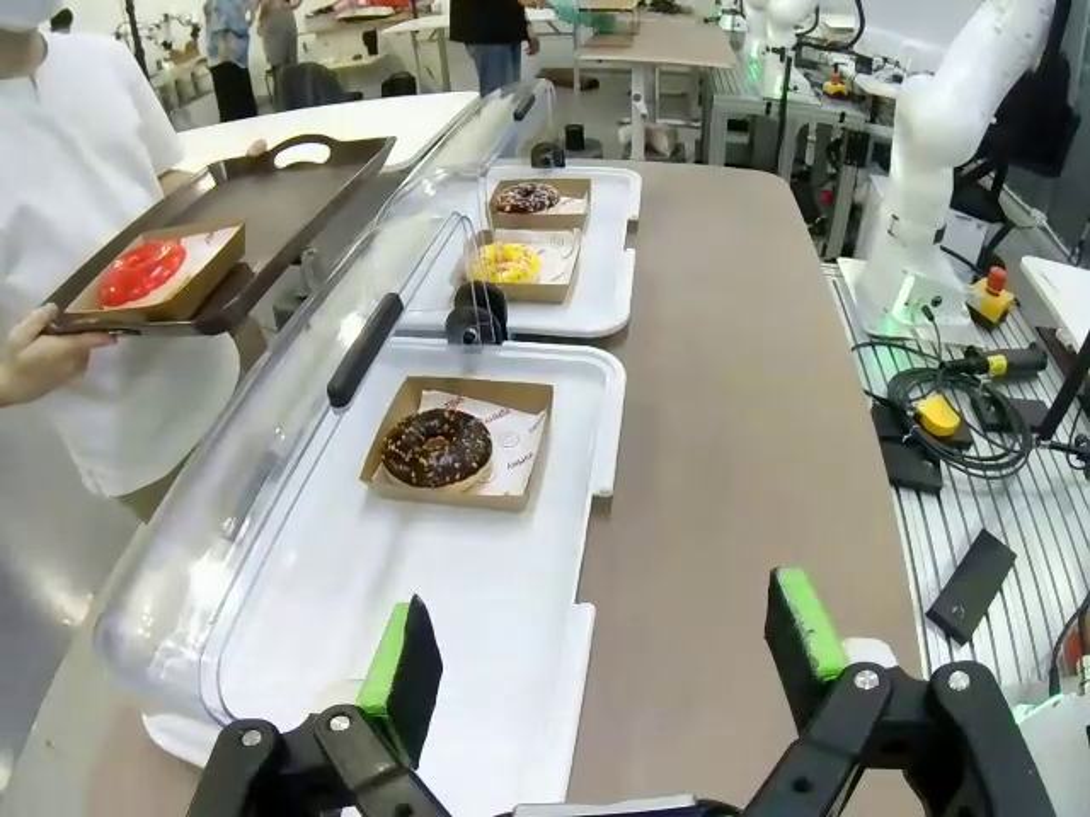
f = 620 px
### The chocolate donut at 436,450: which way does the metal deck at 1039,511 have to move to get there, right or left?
left

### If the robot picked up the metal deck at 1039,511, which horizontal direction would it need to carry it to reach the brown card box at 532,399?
left

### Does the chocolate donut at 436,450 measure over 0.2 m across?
no

